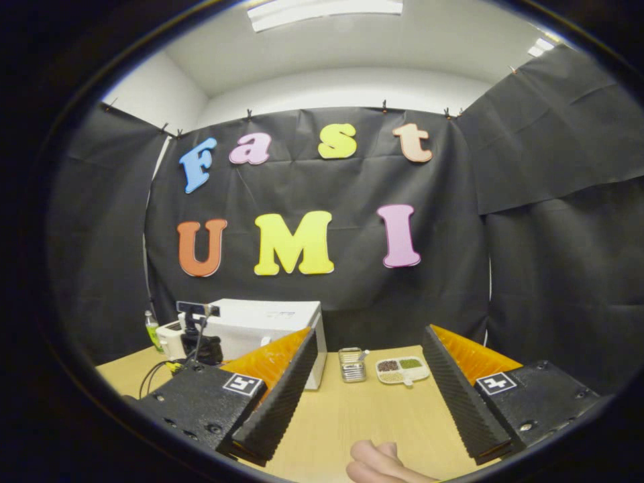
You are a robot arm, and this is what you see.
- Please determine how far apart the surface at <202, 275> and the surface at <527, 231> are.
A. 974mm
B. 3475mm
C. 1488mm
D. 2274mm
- C.
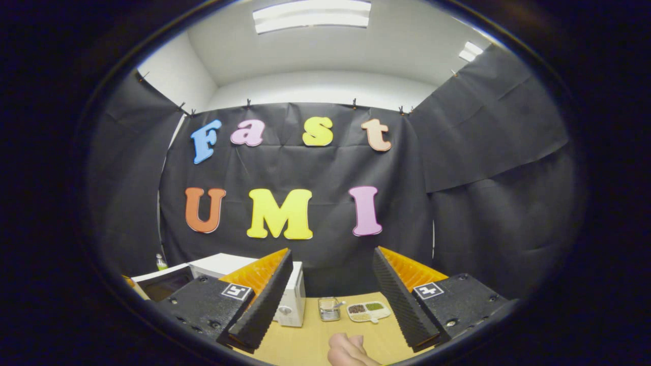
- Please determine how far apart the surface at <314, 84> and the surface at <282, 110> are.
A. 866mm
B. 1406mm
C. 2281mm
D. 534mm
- D.
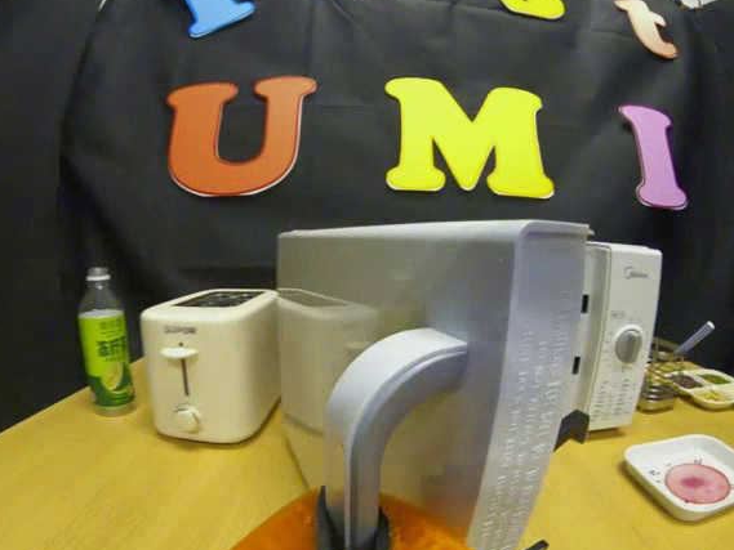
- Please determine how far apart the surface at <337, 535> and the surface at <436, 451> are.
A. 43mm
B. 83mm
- A.
